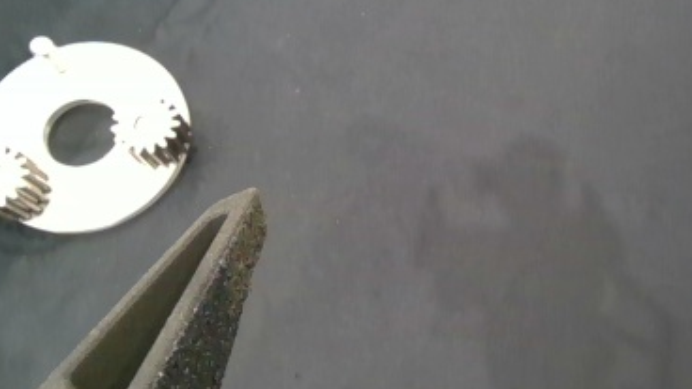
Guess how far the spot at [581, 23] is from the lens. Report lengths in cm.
Roughly 45.1 cm from the viewpoint.
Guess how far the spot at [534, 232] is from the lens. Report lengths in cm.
Roughly 39.8 cm from the viewpoint.
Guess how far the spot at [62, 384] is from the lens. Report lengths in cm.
Roughly 8.3 cm from the viewpoint.
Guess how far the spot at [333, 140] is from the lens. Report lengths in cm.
Roughly 43.4 cm from the viewpoint.
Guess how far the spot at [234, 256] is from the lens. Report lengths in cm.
Roughly 11.2 cm from the viewpoint.
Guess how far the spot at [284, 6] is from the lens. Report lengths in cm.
Roughly 47.7 cm from the viewpoint.
